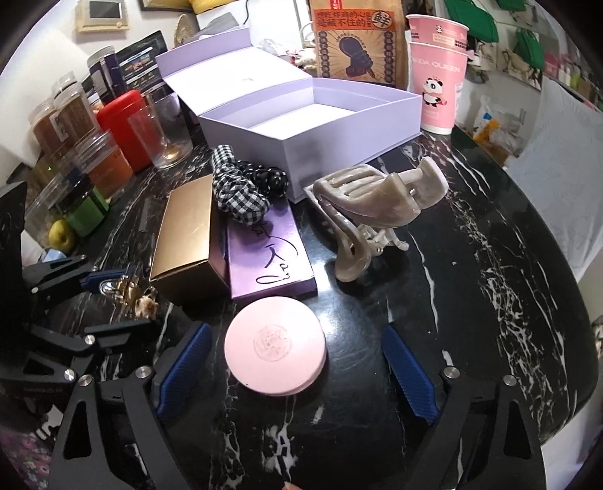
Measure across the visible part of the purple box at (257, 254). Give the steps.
Actual size ≈ 4.9 cm
Opposite edges: (229, 262), (302, 244)
Size in pixels = √((302 − 229)² + (262 − 244)²) = 75 px
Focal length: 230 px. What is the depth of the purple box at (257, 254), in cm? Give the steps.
Distance = focal length × actual size ÷ size in pixels = 230 × 4.9 ÷ 75 = 15.0 cm
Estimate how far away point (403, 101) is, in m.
0.197
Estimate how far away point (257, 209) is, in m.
0.142
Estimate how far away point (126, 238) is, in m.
0.217
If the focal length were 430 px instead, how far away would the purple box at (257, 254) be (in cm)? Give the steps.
Distance = focal length × actual size ÷ size in pixels = 430 × 4.9 ÷ 75 = 28.1 cm
